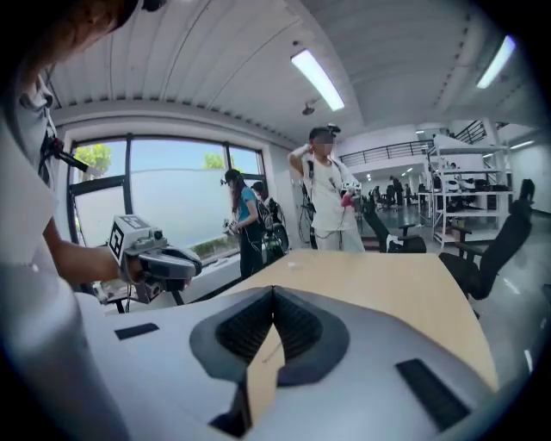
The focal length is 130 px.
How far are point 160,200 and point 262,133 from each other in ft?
7.628

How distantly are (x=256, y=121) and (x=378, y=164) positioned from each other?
283.50 inches

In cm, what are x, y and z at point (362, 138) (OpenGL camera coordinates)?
(503.5, 486.9, -587.1)

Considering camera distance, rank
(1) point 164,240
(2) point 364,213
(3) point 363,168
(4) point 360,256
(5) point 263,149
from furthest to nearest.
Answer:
1. (3) point 363,168
2. (5) point 263,149
3. (2) point 364,213
4. (4) point 360,256
5. (1) point 164,240

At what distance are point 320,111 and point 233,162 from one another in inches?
82.56

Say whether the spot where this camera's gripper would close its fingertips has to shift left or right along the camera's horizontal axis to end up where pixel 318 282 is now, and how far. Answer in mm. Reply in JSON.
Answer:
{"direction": "right", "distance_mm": 223}

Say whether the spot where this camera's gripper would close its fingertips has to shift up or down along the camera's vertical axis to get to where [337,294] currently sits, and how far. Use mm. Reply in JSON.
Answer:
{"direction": "down", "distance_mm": 239}

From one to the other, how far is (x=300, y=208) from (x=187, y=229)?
7.310 feet

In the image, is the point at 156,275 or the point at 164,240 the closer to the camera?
the point at 156,275

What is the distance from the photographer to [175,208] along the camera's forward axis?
5.932 feet

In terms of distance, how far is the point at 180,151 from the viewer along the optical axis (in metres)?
1.791

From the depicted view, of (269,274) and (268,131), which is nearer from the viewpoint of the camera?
(269,274)

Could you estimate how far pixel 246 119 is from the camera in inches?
83.35

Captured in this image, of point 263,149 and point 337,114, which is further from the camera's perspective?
point 263,149

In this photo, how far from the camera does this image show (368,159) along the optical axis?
19.842 feet

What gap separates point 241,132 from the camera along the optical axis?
7.283ft

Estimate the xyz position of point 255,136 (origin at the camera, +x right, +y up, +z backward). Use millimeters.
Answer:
(-400, 1845, -2470)

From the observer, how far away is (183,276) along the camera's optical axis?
0.174 metres

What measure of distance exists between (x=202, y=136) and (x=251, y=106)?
3.322ft

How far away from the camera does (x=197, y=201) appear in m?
2.080

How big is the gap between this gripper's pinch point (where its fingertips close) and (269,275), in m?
0.672

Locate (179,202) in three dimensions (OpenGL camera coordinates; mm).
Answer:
(-1548, 334, -1857)

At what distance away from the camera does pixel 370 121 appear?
215.8 centimetres

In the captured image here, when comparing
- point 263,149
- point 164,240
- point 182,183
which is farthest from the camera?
point 263,149

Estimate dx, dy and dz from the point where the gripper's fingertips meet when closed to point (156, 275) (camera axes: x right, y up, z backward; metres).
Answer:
(-0.183, -0.031, -0.053)

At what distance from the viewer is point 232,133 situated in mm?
2093

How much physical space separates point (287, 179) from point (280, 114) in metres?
1.323
